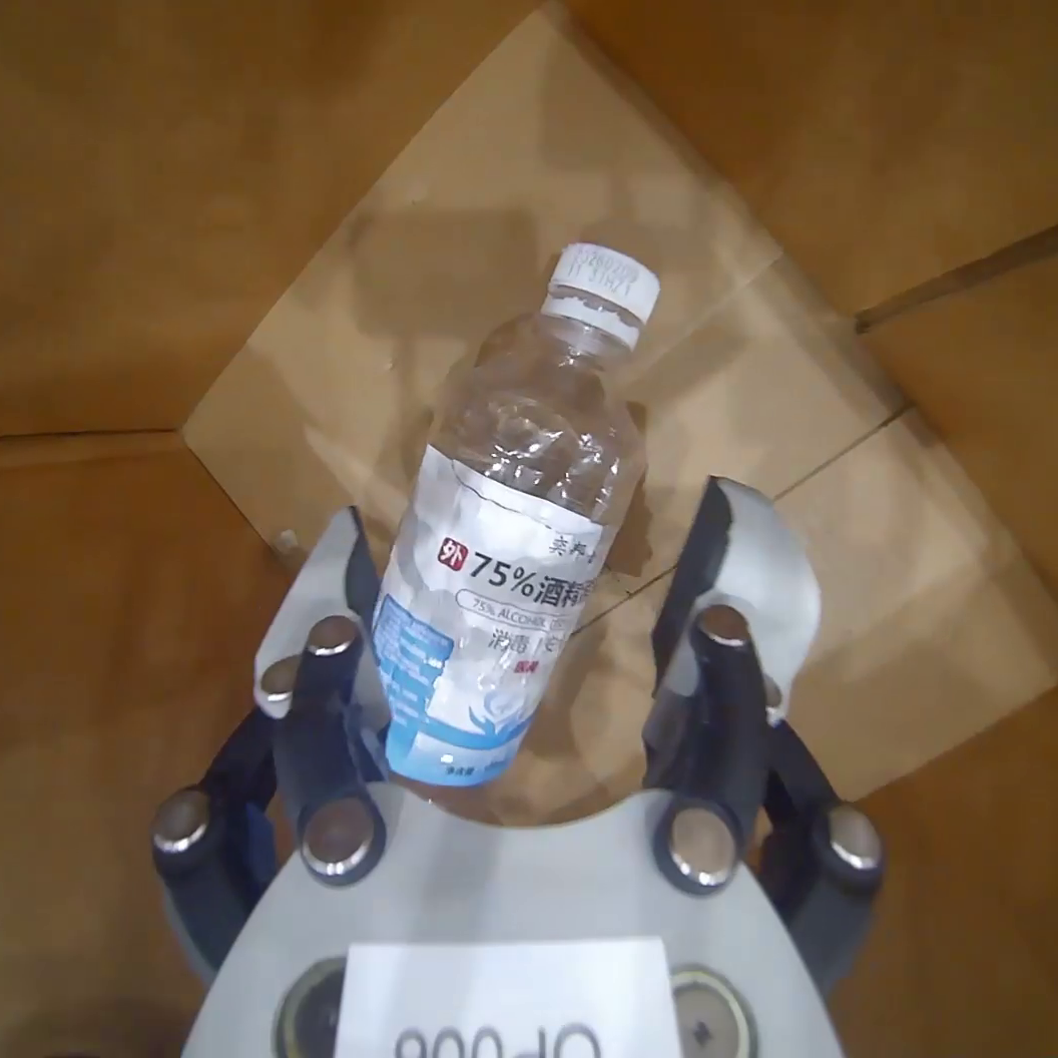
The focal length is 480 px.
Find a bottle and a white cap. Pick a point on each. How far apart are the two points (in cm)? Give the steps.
Bottle: at (533, 464), depth ≈ 11.6 cm
White cap: at (591, 270), depth ≈ 12.0 cm
Gap across the image ≈ 5.2 cm
Depth gap = 12.0 - 11.6 = 0.4 cm
Total distance = √(gap across the image² + depth gap²) = √(5.2² + 0.4²) = 5.2 cm
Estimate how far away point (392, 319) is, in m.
0.17
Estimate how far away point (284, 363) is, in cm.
18.7
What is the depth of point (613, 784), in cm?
19.4
